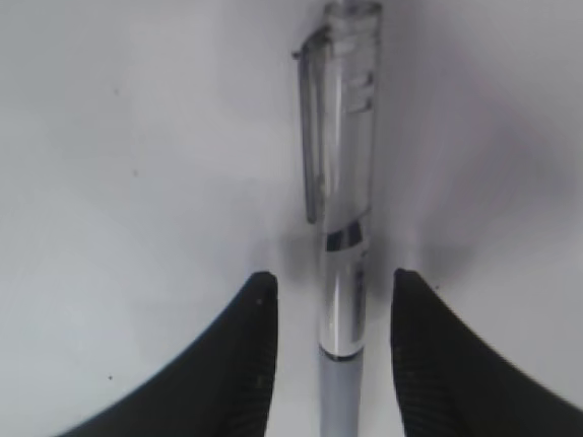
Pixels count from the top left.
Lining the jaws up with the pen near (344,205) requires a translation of 0.2 cm to the right and 3.0 cm up.
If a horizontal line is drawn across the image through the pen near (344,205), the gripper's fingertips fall below it.
